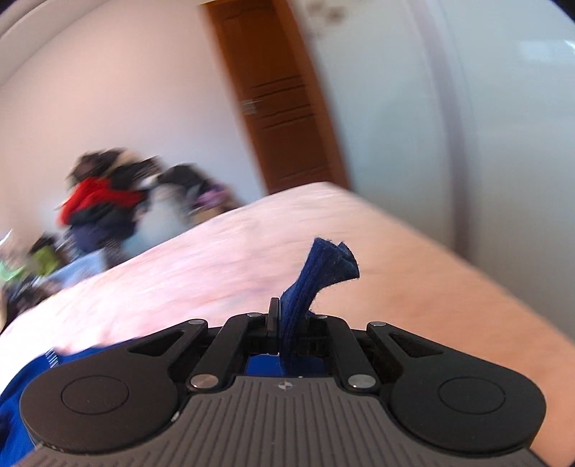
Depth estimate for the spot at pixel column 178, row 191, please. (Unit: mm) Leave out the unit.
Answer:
1832
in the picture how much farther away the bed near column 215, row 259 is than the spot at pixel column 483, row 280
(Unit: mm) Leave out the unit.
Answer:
257
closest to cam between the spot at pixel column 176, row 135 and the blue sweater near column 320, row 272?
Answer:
blue sweater near column 320, row 272
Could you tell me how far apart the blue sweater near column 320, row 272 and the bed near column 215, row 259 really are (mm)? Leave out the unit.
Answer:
441
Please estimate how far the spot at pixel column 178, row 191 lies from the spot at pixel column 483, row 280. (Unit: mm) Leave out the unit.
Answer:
1933
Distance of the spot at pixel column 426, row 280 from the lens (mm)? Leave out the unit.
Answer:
283
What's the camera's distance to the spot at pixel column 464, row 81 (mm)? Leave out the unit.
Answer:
407
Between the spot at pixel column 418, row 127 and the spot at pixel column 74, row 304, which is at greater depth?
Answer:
spot at pixel column 418, row 127
